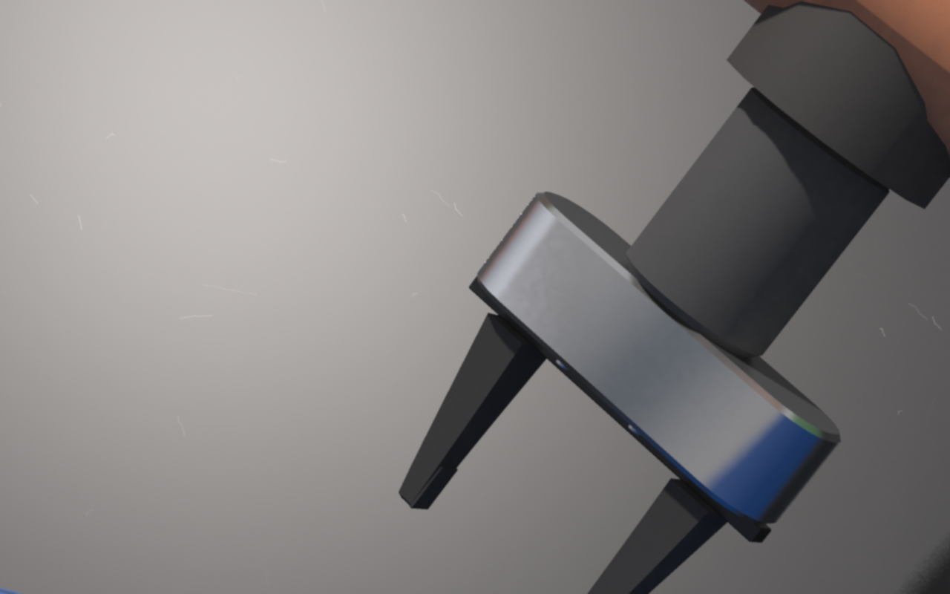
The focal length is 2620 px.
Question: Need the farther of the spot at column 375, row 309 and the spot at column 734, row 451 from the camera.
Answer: The spot at column 375, row 309

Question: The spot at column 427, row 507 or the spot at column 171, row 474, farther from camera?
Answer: The spot at column 171, row 474

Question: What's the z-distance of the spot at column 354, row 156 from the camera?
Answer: Roughly 112.6 centimeters

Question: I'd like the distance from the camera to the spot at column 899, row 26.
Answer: Roughly 79.8 centimeters

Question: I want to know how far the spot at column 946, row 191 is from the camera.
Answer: Roughly 111.8 centimeters

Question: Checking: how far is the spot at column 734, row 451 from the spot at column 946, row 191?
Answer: Roughly 32.7 centimeters

